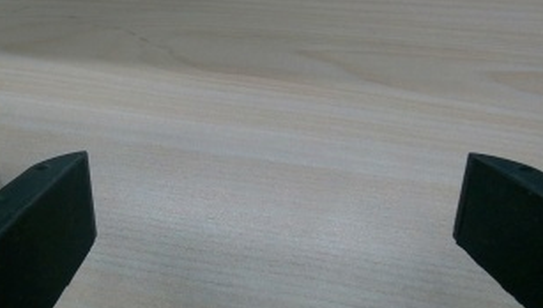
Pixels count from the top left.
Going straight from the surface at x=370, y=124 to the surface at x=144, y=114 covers 11.6 cm.
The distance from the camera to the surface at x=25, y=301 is 6.0 cm.
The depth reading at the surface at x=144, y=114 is 19.6 cm.
